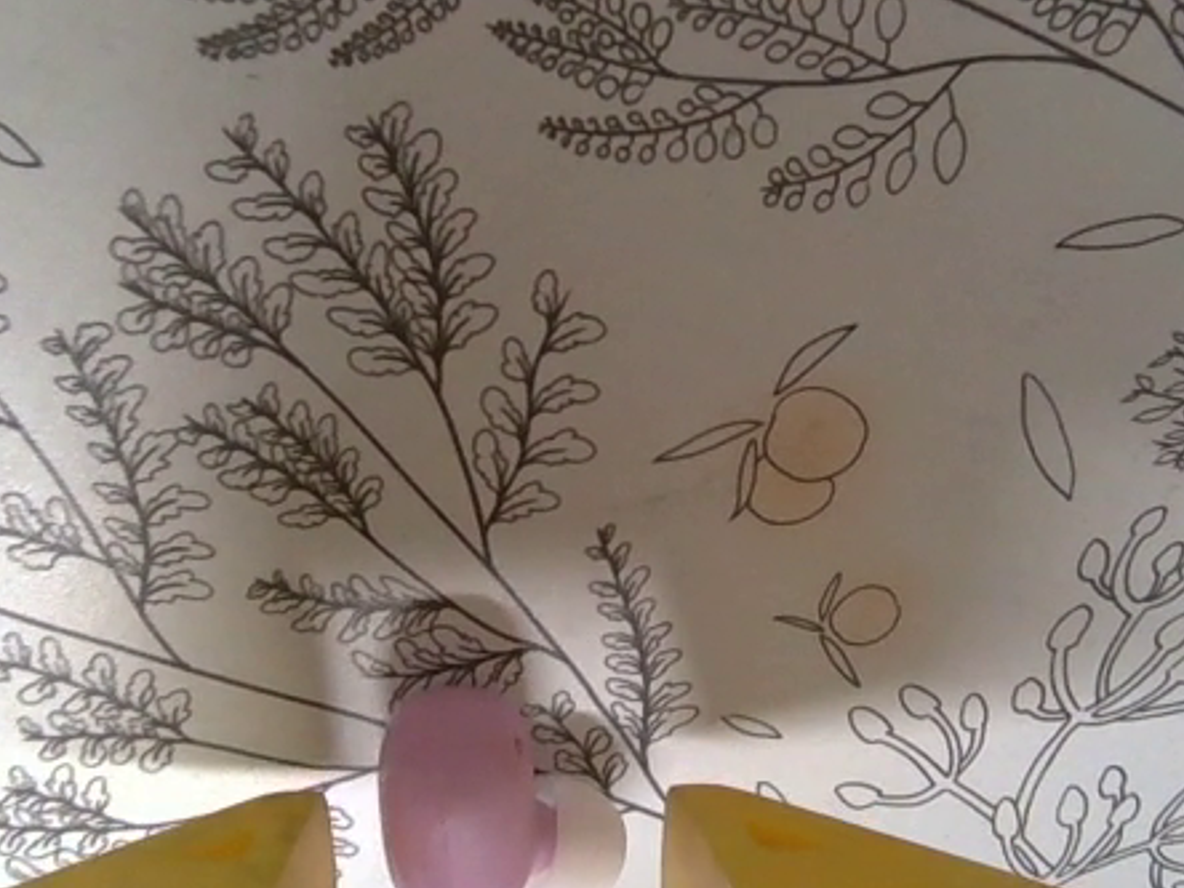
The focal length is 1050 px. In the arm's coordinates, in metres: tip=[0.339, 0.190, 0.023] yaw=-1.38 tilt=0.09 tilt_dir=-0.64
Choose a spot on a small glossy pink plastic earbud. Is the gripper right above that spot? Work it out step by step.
Small glossy pink plastic earbud: pixel (484, 833)
Going straight down, the gripper lands at: (500, 833)
Error right in the picture: about -0.002 m
Error up in the picture: about 0.000 m
Picture right, in the arm's axes = (cos(yaw), sin(yaw)) = (cos(-1.38), sin(-1.38)) = (0.190, -0.982)
Picture up, in the arm's axes = (-sin(yaw), cos(yaw)) = (0.982, 0.190)
Move = error right * picture right + error up * picture up = -0.002 * (0.190, -0.982) + 0.000 * (0.982, 0.190) = (0.000, 0.002) m
Target = tip + move = (0.339, 0.190) + (0.000, 0.002) = (0.339, 0.192) m
Distance to move = sqrt(0.000^2 + 0.002^2) = 0.002 m
Lined up (within 0.02 m)? 0.002 < 0.02, so yes
